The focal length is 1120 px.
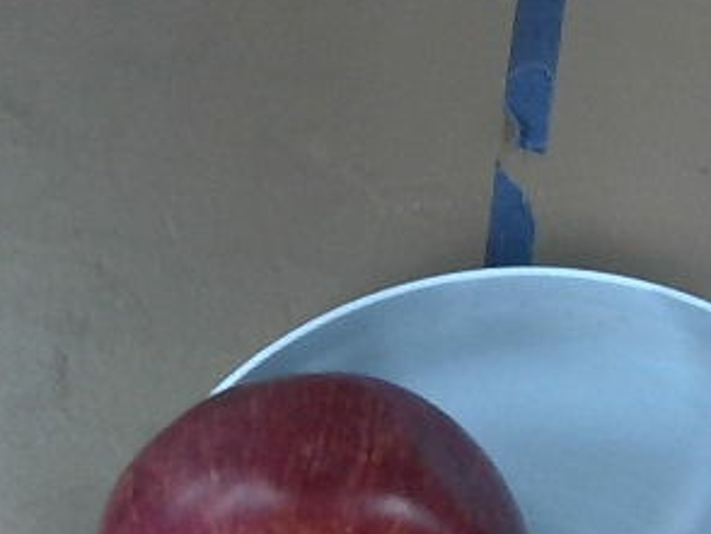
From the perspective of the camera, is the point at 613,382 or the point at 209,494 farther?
the point at 613,382

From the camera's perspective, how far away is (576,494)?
231mm

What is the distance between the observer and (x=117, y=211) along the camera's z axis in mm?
242

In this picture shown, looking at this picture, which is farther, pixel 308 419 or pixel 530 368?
pixel 530 368

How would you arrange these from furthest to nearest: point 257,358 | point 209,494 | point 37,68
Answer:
point 37,68, point 257,358, point 209,494

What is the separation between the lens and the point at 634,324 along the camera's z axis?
0.22 meters

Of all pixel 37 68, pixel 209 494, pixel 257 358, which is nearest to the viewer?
pixel 209 494

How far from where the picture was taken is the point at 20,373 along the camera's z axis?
24.6 cm

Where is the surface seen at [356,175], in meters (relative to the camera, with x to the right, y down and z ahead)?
(0.000, -0.019, 0.236)

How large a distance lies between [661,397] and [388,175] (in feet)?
0.24

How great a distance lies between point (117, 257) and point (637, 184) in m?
0.11

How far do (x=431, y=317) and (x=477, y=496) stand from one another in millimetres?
52

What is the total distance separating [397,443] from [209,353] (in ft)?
0.24

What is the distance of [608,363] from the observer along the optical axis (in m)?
0.23

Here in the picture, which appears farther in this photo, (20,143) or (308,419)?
(20,143)

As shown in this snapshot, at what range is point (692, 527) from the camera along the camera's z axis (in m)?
0.23

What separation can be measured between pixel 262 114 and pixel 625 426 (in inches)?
3.93

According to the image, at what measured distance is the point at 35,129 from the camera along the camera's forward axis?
0.795ft

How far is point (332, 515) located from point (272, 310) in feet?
0.26

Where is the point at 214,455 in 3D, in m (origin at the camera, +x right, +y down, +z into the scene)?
(-0.022, 0.030, 0.178)

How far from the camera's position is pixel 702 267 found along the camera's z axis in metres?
0.23

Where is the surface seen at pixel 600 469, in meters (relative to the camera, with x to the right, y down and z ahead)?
(0.051, 0.043, 0.230)

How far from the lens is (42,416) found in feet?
0.81
